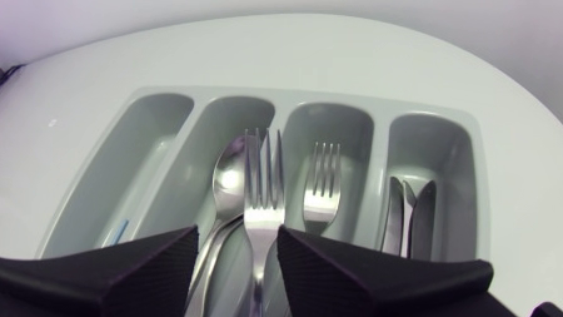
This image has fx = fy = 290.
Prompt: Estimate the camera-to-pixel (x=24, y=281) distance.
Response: 3.1cm.

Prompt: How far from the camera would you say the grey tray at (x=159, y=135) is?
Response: 26.0cm.

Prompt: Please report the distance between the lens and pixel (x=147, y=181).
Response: 24.3cm.

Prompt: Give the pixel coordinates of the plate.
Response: Not in frame.

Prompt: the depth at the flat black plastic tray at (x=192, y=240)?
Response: No flat black plastic tray visible.

